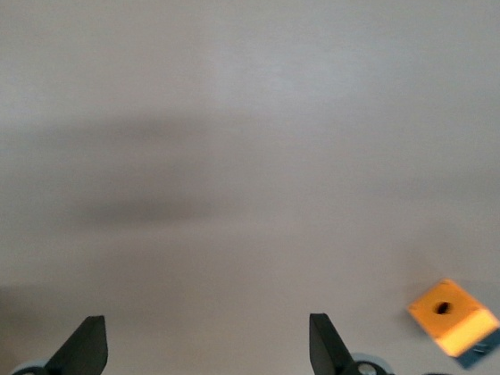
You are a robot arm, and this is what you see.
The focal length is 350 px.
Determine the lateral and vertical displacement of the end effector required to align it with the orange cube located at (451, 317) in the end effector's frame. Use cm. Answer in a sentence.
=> To line the gripper up with the orange cube located at (451, 317) in its own frame, it should move 30.0 centimetres to the right and 13.3 centimetres down.
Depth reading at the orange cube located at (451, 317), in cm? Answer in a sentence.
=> The orange cube located at (451, 317) sits about 44.5 centimetres away.
